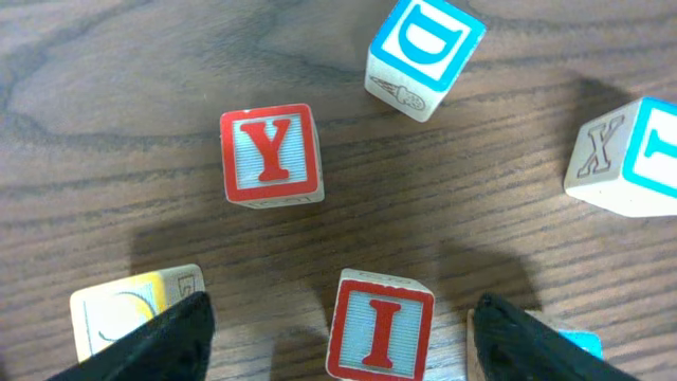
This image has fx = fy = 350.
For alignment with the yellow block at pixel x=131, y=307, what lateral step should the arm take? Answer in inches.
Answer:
Something like 2.5 in left.
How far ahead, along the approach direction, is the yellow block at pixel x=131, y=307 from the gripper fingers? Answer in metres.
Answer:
Close to 0.008 m.
